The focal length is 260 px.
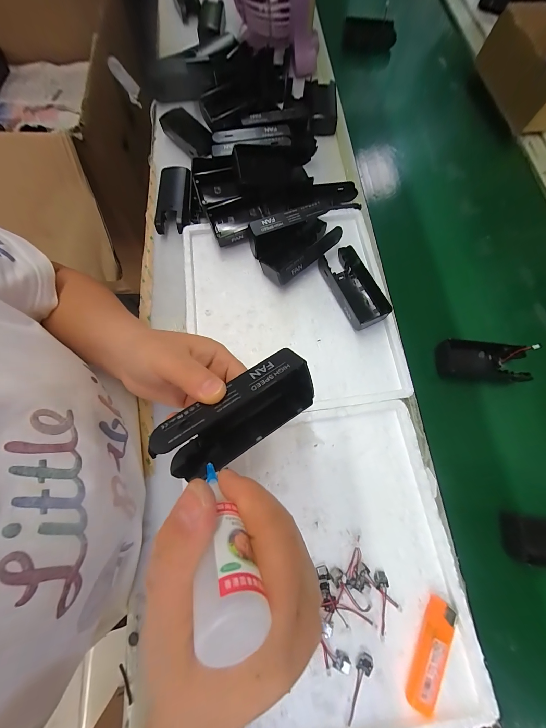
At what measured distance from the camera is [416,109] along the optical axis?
1.158m

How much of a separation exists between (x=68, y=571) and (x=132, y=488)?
7.4 cm

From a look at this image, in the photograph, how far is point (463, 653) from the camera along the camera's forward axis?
9.03 inches

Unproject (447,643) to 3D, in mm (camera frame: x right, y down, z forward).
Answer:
(151, 241, 224)

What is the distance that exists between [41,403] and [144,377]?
6.9cm

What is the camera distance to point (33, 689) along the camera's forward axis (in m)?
0.161

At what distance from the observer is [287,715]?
221mm

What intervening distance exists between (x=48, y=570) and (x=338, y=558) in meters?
0.232

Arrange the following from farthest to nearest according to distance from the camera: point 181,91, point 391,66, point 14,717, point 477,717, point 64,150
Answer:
point 391,66 → point 181,91 → point 64,150 → point 477,717 → point 14,717

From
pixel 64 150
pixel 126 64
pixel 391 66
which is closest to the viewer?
pixel 64 150

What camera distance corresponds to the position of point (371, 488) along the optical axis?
0.898 feet

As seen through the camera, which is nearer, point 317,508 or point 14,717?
point 14,717

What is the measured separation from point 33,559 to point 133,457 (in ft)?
0.354

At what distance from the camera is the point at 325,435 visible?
0.289 m

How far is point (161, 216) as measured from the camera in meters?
0.365

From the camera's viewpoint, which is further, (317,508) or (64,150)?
(64,150)

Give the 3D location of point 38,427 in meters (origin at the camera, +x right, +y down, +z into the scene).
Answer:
(-0.160, 0.044, 0.178)

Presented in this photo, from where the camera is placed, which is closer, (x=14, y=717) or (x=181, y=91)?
(x=14, y=717)

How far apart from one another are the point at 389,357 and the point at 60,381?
0.328 meters

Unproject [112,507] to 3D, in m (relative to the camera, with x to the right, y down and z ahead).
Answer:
(-0.124, 0.112, 0.203)

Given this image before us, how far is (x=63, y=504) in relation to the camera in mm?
176

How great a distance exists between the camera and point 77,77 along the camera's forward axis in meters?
0.524

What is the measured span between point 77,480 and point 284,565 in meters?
0.167
